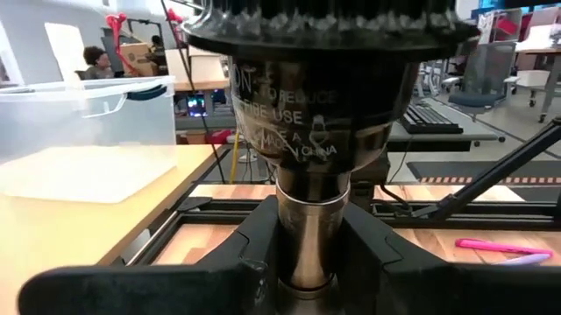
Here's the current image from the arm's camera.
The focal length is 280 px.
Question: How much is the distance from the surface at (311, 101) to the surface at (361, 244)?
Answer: 4.0 centimetres

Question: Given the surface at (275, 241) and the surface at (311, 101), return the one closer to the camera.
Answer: the surface at (311, 101)

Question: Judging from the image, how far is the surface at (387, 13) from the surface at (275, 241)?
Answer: 6.0 centimetres

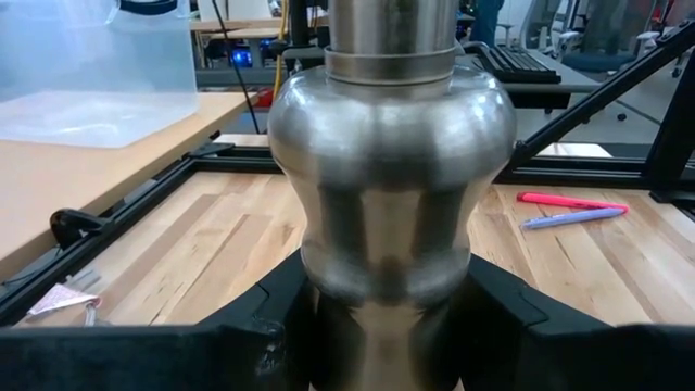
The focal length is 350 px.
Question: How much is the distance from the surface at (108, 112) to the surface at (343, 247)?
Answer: 73.3 centimetres

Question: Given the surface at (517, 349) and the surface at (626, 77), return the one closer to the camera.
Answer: the surface at (517, 349)

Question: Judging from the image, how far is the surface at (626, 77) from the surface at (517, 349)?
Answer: 53.9 centimetres

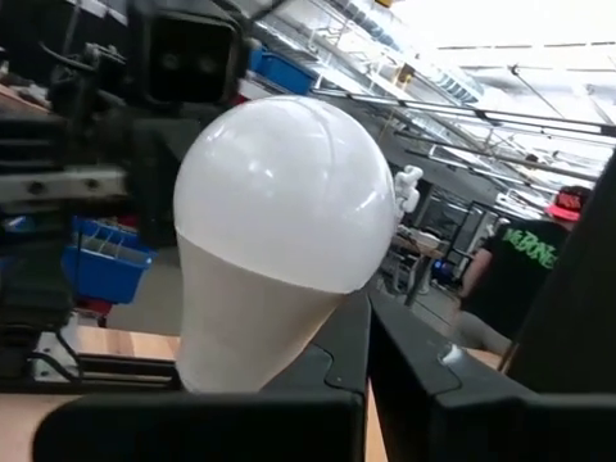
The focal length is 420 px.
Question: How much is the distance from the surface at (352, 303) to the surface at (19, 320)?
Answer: 56.9 centimetres

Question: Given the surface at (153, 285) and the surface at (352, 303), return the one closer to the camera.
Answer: the surface at (352, 303)

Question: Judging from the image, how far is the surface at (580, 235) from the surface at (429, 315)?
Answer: 369.7 centimetres

